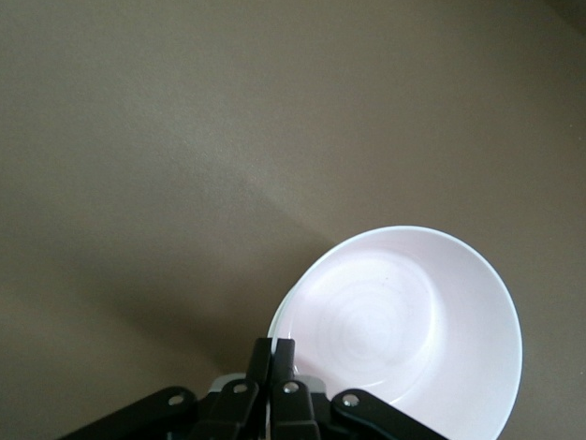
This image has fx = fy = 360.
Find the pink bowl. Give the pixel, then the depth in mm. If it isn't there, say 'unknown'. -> (x=416, y=322), 201 mm
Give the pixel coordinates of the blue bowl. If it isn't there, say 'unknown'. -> unknown
